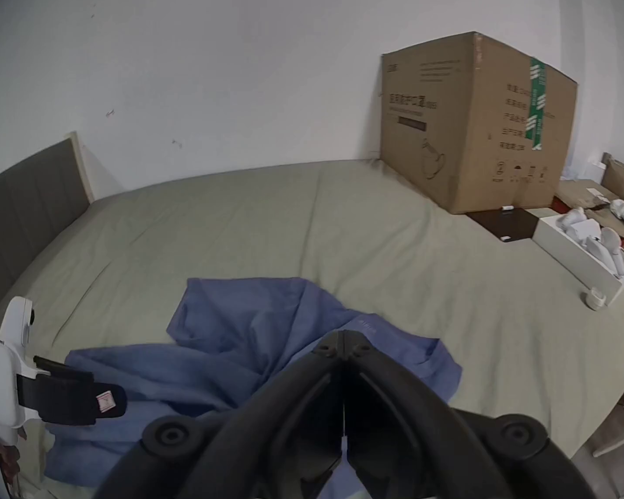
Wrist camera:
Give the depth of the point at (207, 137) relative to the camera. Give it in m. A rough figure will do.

approx. 0.94 meters

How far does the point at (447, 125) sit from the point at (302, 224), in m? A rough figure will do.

approx. 0.47 meters

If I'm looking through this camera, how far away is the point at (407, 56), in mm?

approx. 645 millimeters

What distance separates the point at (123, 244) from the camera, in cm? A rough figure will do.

approx. 56 centimeters

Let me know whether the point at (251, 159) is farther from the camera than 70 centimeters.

yes

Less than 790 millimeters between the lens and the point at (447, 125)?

yes

